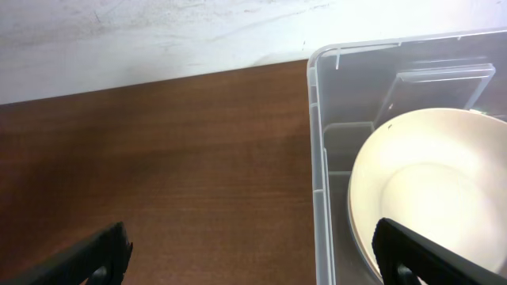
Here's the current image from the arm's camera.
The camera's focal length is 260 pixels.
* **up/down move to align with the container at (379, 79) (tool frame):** up by 0.011 m
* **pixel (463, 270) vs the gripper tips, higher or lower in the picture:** lower
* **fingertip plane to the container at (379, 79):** 0.215 m
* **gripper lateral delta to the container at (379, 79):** right by 0.138 m
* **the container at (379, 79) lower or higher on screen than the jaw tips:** higher
